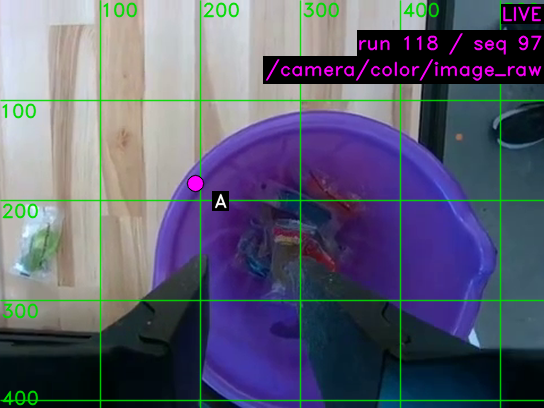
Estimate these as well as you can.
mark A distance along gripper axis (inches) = 3.3
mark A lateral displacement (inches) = left: 0.9
